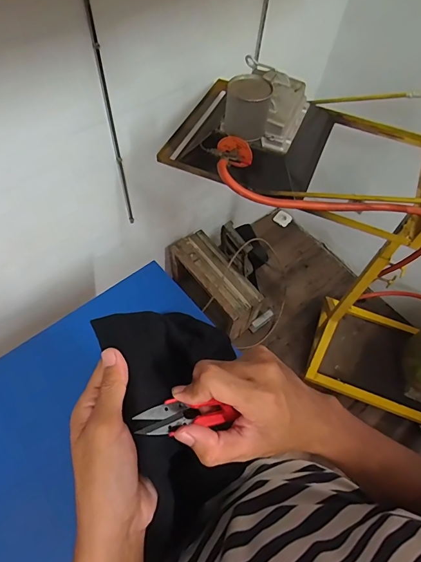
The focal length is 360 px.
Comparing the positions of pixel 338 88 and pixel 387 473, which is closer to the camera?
pixel 387 473

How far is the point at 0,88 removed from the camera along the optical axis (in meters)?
0.740

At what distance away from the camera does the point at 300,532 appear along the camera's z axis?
348 mm

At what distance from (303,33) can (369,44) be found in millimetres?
293

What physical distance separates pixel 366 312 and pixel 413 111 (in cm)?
85.7

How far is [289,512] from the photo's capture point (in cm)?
38.2

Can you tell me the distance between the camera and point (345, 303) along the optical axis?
1315 mm

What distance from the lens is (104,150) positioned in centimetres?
98.1

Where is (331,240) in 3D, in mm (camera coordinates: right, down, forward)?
(610, -204, 1813)

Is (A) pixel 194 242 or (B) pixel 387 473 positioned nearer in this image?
(B) pixel 387 473

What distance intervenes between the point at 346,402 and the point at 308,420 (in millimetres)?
1345

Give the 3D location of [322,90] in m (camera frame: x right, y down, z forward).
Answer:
(0.458, -0.776, 1.474)

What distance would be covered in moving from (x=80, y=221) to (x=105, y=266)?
0.233m

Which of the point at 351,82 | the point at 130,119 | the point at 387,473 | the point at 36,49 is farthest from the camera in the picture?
the point at 351,82

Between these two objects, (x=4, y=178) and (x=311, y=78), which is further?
(x=311, y=78)

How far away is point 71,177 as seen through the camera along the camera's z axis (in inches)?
39.77

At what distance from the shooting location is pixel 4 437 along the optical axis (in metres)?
0.747

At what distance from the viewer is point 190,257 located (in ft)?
4.727

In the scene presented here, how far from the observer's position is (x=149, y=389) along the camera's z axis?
274 mm

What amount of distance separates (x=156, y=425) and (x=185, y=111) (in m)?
1.030

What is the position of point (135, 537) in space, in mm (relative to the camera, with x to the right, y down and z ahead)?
(-51, 174, 244)

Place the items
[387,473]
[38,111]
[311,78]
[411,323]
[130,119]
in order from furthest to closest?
[411,323] → [311,78] → [130,119] → [38,111] → [387,473]

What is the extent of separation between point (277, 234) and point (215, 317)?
563mm
